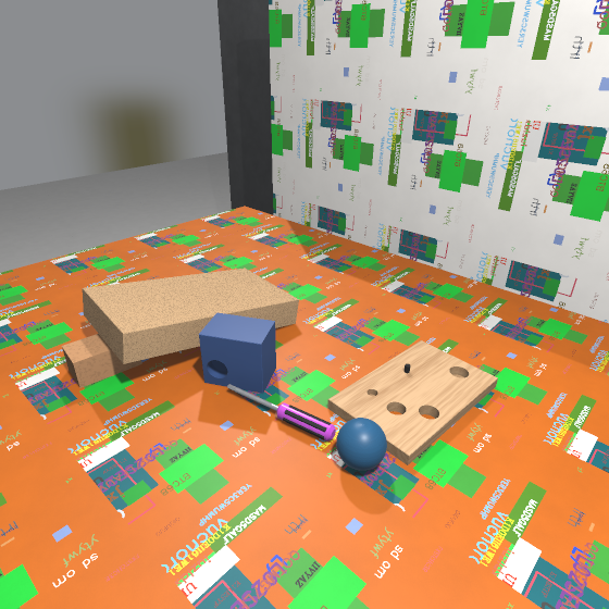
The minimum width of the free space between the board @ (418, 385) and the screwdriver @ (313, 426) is 0.021 m.
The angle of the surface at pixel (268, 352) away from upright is 0 deg.
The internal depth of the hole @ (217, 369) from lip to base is 0.012 m.
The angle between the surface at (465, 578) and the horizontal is 0 deg.
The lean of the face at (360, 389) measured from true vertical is 90 deg.
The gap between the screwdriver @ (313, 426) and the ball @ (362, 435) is 0.012 m.
